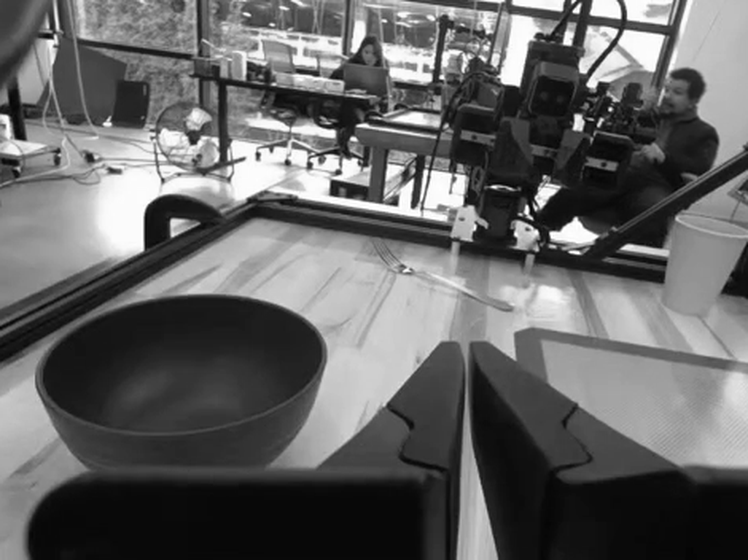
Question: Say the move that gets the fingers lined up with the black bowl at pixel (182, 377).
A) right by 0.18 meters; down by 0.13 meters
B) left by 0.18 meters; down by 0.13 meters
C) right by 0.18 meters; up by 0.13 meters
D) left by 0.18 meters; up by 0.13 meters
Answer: B)

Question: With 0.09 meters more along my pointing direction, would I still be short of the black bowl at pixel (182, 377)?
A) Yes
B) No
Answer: A)

